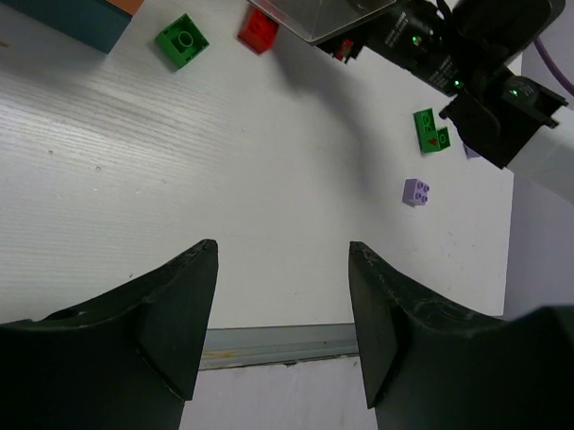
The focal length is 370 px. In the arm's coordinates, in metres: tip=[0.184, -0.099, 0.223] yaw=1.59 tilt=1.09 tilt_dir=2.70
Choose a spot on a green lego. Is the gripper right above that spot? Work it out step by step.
Green lego: at (181, 41)
Where the gripper would land: (128, 233)
Gap right in the image ≈ 0.036 m
Gap up in the image ≈ 0.171 m
Image right, in the arm's axes = (cos(yaw), sin(yaw)) = (cos(1.59), sin(1.59)) = (-0.019, 1.000)
Image up, in the arm's axes = (-sin(yaw), cos(yaw)) = (-1.000, -0.019)
Move = gap right × image right + gap up × image up = 0.036 × (-0.019, 1.000) + 0.171 × (-1.000, -0.019) = (-0.172, 0.033) m
Goal = tip + move = (0.184, -0.099) + (-0.172, 0.033) = (0.012, -0.066) m
Distance to move = √((-0.172)² + 0.033²) = 0.175 m
Lined up (within 0.02 m)? 0.175 ≥ 0.02, so no
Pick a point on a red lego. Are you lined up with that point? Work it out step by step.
Red lego: at (259, 29)
Where the gripper would land: (128, 233)
Gap right in the image ≈ 0.115 m
Gap up in the image ≈ 0.205 m
Image right, in the arm's axes = (cos(yaw), sin(yaw)) = (cos(1.59), sin(1.59)) = (-0.019, 1.000)
Image up, in the arm's axes = (-sin(yaw), cos(yaw)) = (-1.000, -0.019)
Move = gap right × image right + gap up × image up = 0.115 × (-0.019, 1.000) + 0.205 × (-1.000, -0.019) = (-0.207, 0.111) m
Goal = tip + move = (0.184, -0.099) + (-0.207, 0.111) = (-0.023, 0.012) m
Distance to move = √((-0.207)² + 0.111²) = 0.235 m
Lined up (within 0.02 m)? 0.235 ≥ 0.02, so no
